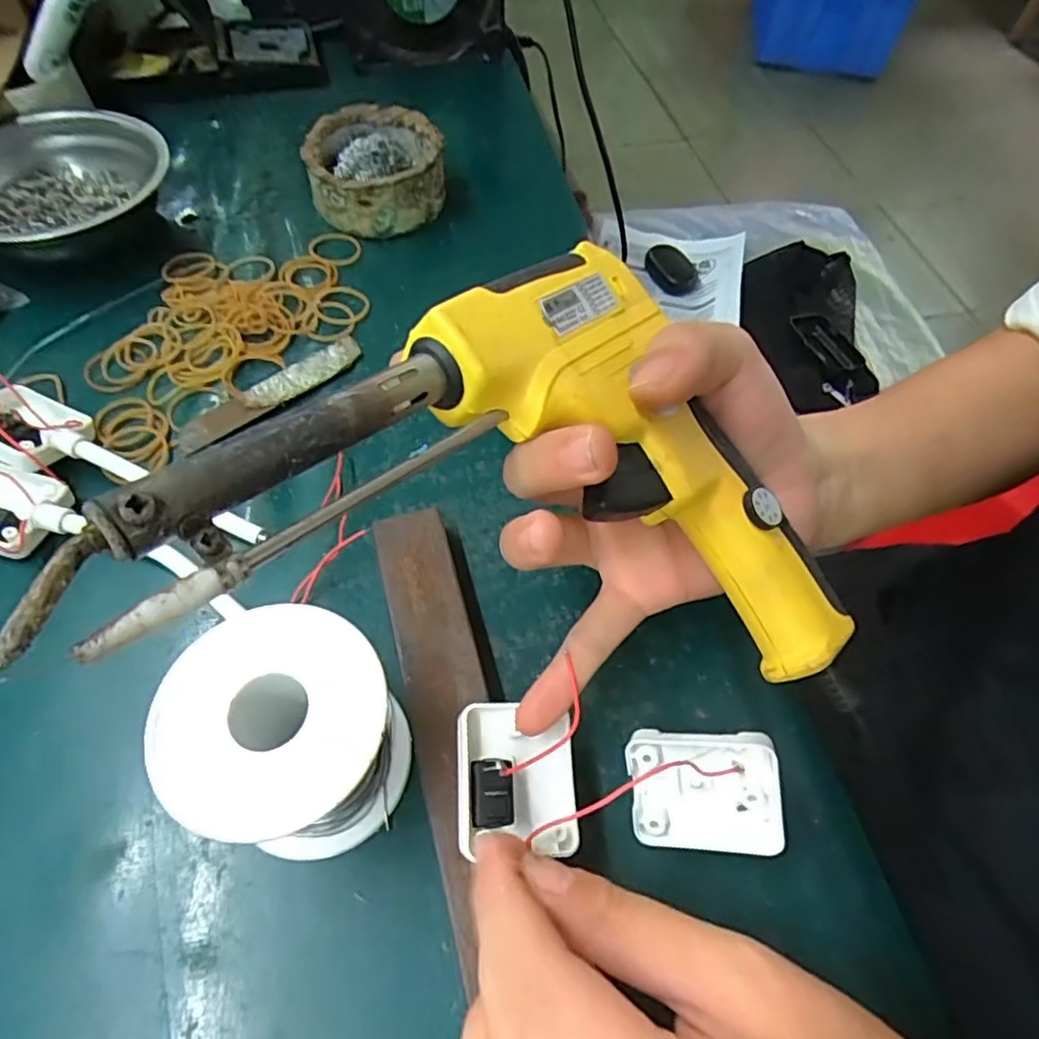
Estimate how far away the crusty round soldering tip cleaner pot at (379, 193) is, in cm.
39.1
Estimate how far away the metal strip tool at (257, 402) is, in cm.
32.5
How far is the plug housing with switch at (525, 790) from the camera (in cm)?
21.1
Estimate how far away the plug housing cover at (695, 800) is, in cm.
21.4
